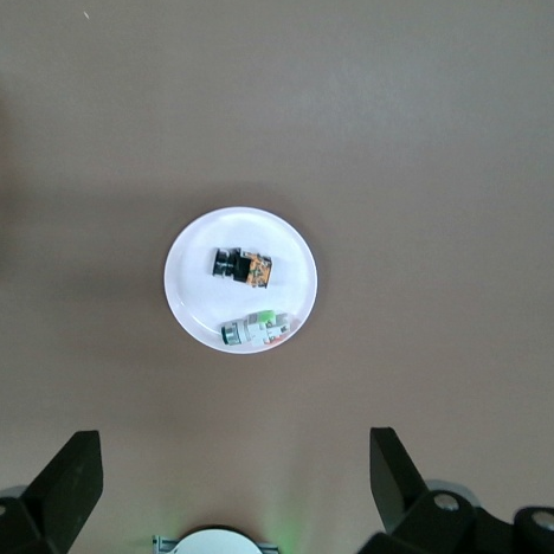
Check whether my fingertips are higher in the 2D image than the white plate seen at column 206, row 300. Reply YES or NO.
NO

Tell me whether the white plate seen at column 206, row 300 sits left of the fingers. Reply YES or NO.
YES

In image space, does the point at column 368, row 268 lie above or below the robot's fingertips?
above

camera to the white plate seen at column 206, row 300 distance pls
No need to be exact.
23 in

